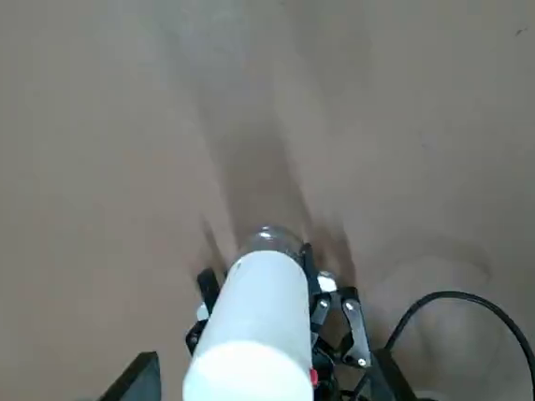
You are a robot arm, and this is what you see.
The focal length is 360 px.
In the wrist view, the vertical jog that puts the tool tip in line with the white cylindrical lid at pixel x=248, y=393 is seventeen millimetres down.
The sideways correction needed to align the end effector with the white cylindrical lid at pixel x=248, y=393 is nine millimetres to the left.
